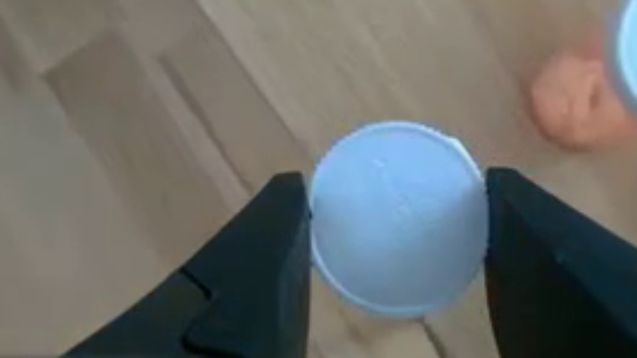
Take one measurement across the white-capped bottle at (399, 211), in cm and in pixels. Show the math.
Actual span ≈ 2.6 cm
Opposite edges: (399, 121), (399, 317)
Apparent span = 317 − 121 = 196 px
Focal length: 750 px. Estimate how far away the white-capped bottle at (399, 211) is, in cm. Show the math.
Distance from the camera = focal length × actual span ÷ apparent span = 750 × 2.6 ÷ 196 = 9.9 cm
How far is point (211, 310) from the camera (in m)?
0.066
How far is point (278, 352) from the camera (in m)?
0.072
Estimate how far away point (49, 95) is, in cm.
31.6
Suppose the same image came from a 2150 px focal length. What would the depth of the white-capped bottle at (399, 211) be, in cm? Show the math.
Distance from the camera = focal length × actual span ÷ apparent span = 2150 × 2.6 ÷ 196 = 28.5 cm
